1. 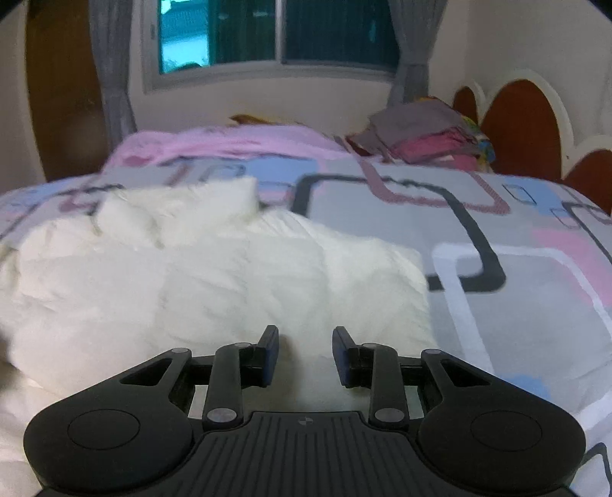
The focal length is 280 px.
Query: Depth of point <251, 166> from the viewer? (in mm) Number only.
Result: 479
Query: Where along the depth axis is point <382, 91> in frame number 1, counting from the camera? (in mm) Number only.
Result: 1539
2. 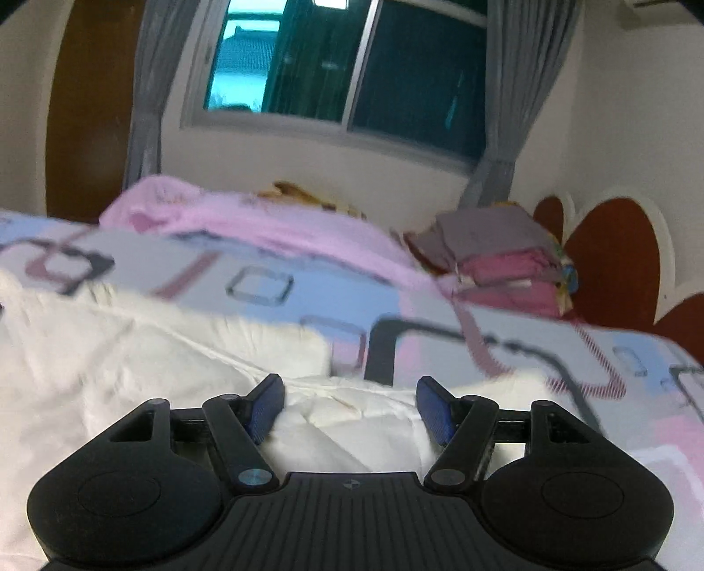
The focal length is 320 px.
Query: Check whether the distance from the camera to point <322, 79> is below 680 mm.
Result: no
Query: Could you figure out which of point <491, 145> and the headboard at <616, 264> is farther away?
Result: point <491, 145>
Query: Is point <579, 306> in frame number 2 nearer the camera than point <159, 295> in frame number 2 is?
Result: no
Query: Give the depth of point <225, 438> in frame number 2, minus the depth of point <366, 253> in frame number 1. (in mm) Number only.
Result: -153
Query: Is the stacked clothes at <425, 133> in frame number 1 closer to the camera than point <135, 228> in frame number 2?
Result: no
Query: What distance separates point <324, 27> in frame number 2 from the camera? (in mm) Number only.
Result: 1275
